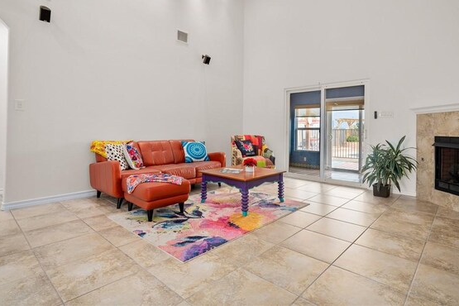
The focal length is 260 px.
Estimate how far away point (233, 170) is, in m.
3.86
